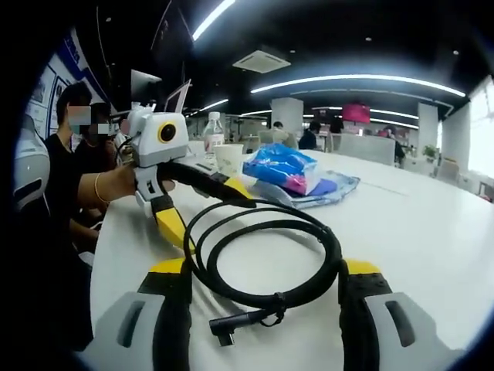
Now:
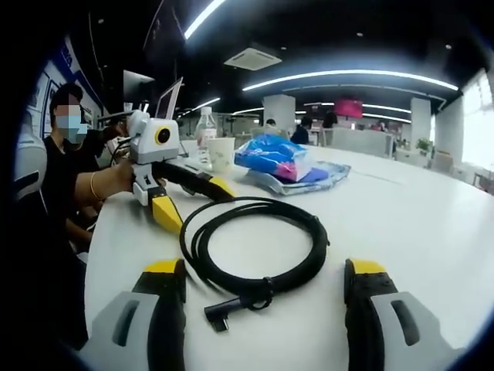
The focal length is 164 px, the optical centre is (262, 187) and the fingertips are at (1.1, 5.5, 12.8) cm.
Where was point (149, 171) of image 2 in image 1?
[153, 176]
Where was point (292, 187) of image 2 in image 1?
[301, 201]
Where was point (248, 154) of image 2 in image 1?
[256, 164]
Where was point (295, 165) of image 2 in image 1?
[305, 178]
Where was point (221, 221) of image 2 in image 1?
[228, 237]
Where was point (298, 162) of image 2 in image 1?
[308, 174]
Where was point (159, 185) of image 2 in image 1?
[164, 193]
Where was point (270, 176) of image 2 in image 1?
[279, 188]
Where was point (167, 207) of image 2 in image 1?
[173, 222]
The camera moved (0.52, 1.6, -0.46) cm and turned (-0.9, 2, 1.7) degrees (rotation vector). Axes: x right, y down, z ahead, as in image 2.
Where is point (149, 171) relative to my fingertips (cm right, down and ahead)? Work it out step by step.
Match in image 1: (153, 176)
Lens distortion: too large to triangulate
Depth ≈ 19.0 cm
Right of the camera ≈ -15.9 cm
Down from the camera ≈ -2.2 cm
Offset = (right, down, depth) − fingertips = (-15.9, -2.2, 19.0) − (1.1, 5.5, 12.8) = (-17.0, -7.7, 6.2) cm
Between the fingers? no
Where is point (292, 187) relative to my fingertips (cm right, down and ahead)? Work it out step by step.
Match in image 1: (301, 201)
Lens distortion: small
Corrected for the turn = (301, 201) rotated by (0.9, -2, -1.7) degrees = (295, 197)
Disparity in y = 197 − 187 = 10 px
Pixels from centre = 197 − 187 = 10 px
Depth = (focal length × move down − pixels from centre × move ahead) / disparity = (164 × 1.6 − 10 × (-0.46)) / 10 = (262.4 − (-4.6)) / 10 = 267 / 10 = 26.7 cm
Right of the camera = (x − centre x) × depth / focal length = (292 − 262) × 26.7 / 164 = 4.9 cm
Down from the camera = (y − centre y) × depth / focal length = (187 − 187) × 26.7 / 164 = 0.0 cm
Offset = (right, down, depth) − fingertips = (4.9, 0.0, 26.7) − (1.1, 5.5, 12.8) = (3.8, -5.5, 13.9) cm
Between the fingers? no
